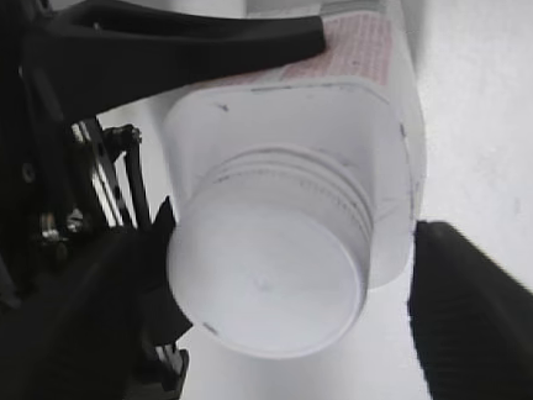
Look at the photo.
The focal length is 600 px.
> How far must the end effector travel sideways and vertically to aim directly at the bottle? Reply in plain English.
The move is 5 mm right and 16 mm up.
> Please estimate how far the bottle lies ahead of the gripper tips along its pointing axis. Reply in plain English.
17 mm or so.
